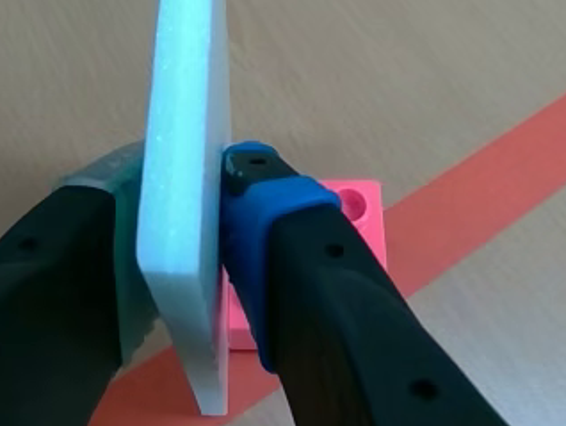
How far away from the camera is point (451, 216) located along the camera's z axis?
18.1cm

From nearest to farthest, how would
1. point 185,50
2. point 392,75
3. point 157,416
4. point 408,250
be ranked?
point 185,50 < point 157,416 < point 408,250 < point 392,75

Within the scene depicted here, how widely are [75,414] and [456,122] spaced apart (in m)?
0.132

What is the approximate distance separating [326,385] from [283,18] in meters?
0.141

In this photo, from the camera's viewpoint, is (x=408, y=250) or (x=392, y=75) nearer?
(x=408, y=250)

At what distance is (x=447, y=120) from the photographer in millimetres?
192

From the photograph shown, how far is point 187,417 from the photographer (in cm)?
15.3

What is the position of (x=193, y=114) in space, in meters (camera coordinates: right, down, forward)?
(-0.010, -0.011, 0.078)

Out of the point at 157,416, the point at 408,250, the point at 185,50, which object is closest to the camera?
the point at 185,50

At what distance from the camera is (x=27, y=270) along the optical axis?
0.272ft

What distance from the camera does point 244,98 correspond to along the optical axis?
7.32 inches

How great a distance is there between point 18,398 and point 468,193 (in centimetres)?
13.2

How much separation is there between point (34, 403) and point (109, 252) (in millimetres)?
24

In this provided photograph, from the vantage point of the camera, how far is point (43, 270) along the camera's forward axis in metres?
0.084

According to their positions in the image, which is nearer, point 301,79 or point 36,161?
point 36,161

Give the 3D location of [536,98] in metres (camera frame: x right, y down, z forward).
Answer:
(0.073, -0.033, 0.200)

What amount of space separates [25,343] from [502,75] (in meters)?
0.161

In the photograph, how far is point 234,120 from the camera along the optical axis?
0.600 feet

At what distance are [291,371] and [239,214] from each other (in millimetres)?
23

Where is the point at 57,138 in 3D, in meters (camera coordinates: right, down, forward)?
(-0.057, -0.019, 0.174)

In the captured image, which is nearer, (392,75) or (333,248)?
(333,248)

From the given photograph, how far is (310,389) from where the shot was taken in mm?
87

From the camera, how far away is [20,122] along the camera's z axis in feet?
0.571
